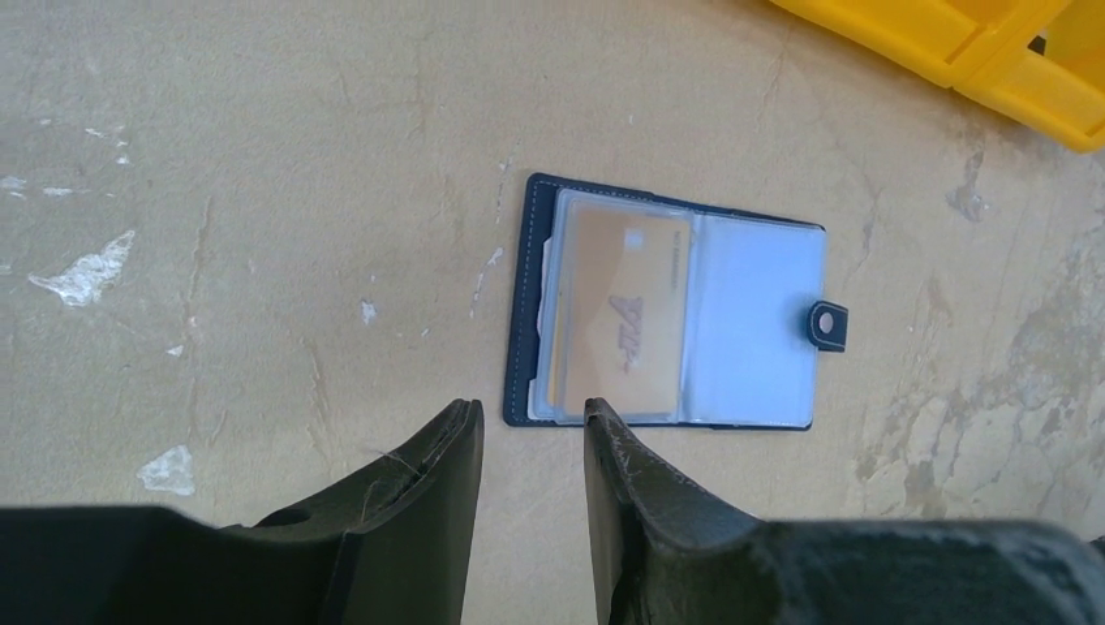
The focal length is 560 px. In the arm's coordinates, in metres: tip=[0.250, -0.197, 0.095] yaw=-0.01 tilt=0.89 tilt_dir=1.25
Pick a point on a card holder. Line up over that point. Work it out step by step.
Card holder: pixel (669, 324)
Where the gripper would land: (467, 380)
Offset right in the image ≈ 0.088 m
Offset up in the image ≈ 0.022 m
Image right, in the arm's axes = (cos(yaw), sin(yaw)) = (cos(-0.01), sin(-0.01)) = (1.000, -0.010)
Image up, in the arm's axes = (-sin(yaw), cos(yaw)) = (0.010, 1.000)
Move = offset right × image right + offset up × image up = 0.088 × (1.000, -0.010) + 0.022 × (0.010, 1.000) = (0.088, 0.021) m
Goal = tip + move = (0.250, -0.197) + (0.088, 0.021) = (0.338, -0.176) m
Distance to move = √(0.088² + 0.021²) = 0.090 m
Already lined up (within 0.02 m)? 0.090 ≥ 0.02, so no
